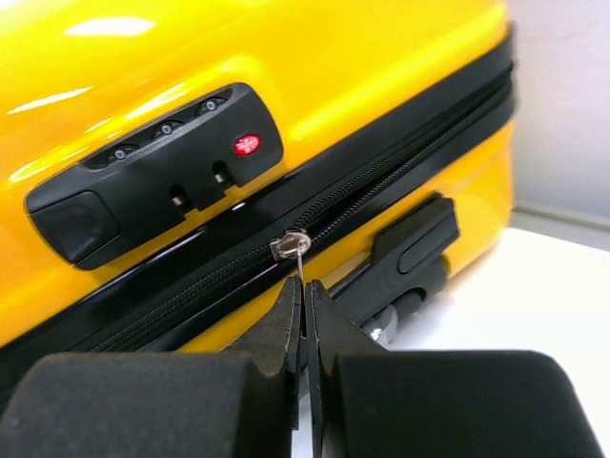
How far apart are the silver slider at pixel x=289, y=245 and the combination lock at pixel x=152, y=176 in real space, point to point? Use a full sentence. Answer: The direct distance between the silver slider at pixel x=289, y=245 and the combination lock at pixel x=152, y=176 works out to 5.5 centimeters.
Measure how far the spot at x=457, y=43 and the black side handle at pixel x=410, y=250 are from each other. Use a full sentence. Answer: The direct distance between the spot at x=457, y=43 and the black side handle at pixel x=410, y=250 works out to 9.6 centimeters.
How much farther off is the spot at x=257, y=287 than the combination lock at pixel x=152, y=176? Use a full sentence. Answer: The depth offset of the spot at x=257, y=287 relative to the combination lock at pixel x=152, y=176 is 3.1 centimeters.
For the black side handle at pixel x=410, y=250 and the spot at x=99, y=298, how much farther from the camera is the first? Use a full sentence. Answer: Subtracting the depth of the spot at x=99, y=298 from that of the black side handle at pixel x=410, y=250 gives 5.6 centimeters.
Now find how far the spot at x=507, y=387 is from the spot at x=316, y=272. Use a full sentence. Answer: The spot at x=507, y=387 lies at a distance from the spot at x=316, y=272 of about 13.6 centimeters.
